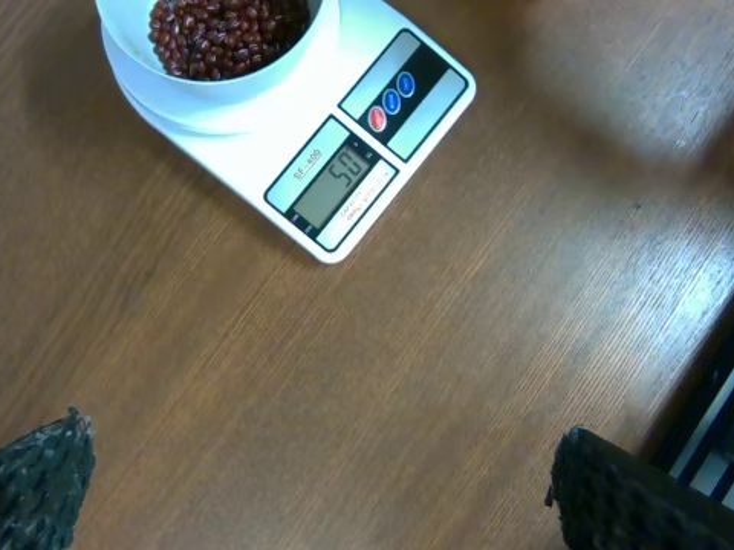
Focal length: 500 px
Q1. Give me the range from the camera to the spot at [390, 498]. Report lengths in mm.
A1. 305 millimeters.

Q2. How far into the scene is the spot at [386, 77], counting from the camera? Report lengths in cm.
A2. 31.2 centimeters.

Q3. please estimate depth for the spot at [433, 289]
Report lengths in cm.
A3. 32.0 centimeters.

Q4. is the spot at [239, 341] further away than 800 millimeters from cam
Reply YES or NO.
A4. NO.

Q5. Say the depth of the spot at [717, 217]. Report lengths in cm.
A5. 33.8 centimeters.

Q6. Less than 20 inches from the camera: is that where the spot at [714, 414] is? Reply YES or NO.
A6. YES.

